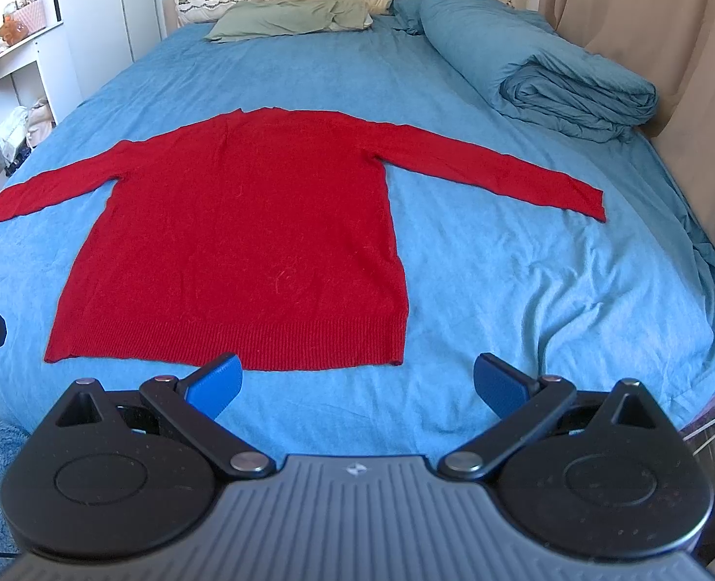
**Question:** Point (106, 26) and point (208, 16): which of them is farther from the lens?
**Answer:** point (208, 16)

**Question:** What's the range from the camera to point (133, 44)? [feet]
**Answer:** 3.9 feet

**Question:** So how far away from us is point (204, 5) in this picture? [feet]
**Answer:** 4.0 feet

